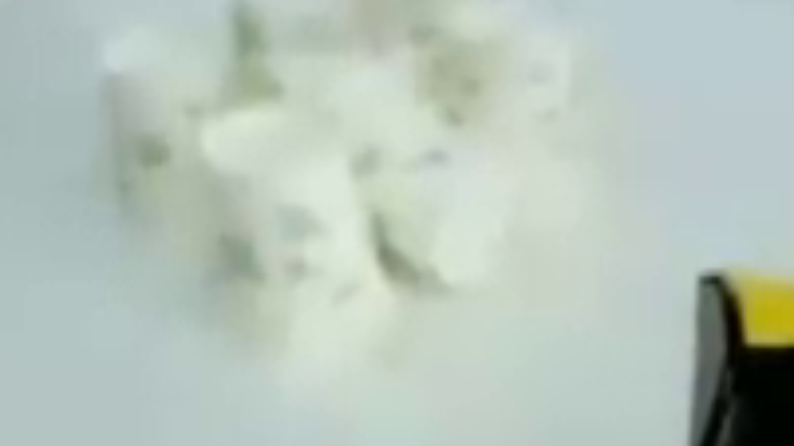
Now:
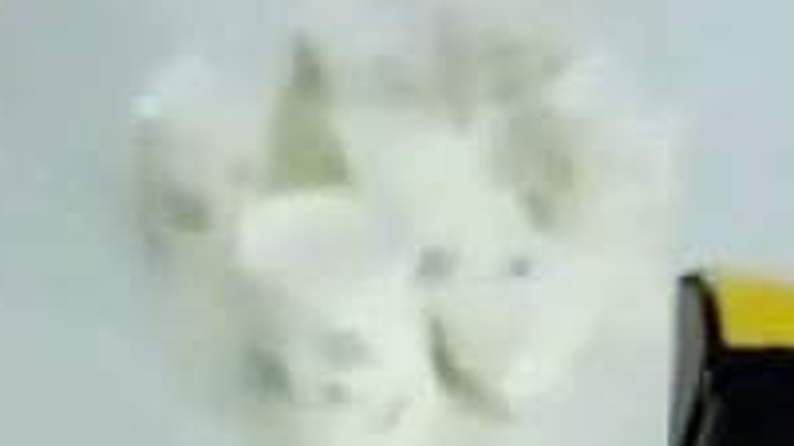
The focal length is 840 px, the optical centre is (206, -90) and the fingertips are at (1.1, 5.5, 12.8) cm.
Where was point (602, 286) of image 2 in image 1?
[517, 180]
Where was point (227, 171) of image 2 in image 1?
[184, 108]
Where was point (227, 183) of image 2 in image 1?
[185, 117]
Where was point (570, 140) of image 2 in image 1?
[477, 60]
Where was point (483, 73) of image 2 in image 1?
[401, 18]
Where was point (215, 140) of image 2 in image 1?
[172, 84]
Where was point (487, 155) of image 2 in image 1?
[408, 82]
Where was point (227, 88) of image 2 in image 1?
[178, 48]
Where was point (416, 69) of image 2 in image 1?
[341, 19]
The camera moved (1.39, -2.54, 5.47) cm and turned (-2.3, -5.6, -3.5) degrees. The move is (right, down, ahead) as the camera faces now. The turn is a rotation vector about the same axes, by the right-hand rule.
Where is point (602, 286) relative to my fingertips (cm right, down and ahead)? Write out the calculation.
In image 1: (517, 180)
Lens distortion: too large to triangulate
Depth ≈ 26.1 cm
Right of the camera ≈ 14.5 cm
Down from the camera ≈ 13.8 cm
Offset = (right, down, depth) - fingertips = (14.5, 13.8, 26.1) - (1.1, 5.5, 12.8) = (13.4, 8.3, 13.3) cm
Between the fingers? no
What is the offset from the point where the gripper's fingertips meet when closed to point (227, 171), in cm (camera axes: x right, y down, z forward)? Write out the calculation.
In image 1: (184, 108)
Lens distortion: small
Corrected for the turn = (184, 108) rotated by (2.3, 5.6, 3.5) degrees = (255, 74)
Parallax in y = 74 - 171 = -97 px
Pixels from centre = 74 - (-90) = 164 px
Depth = (focal length · move down - pixels from centre · move ahead) / parallax = (840 · (-2.54) - 164 · 5.47) / (-97) = (-2133.6 - 897.08) / (-97) = -3030.68 / (-97) = 31.2 cm
Right of the camera ≈ 0.8 cm
Down from the camera ≈ 10.0 cm
Offset = (right, down, depth) - fingertips = (0.8, 10.0, 31.2) - (1.1, 5.5, 12.8) = (-0.3, 4.5, 18.4) cm
Between the fingers? no
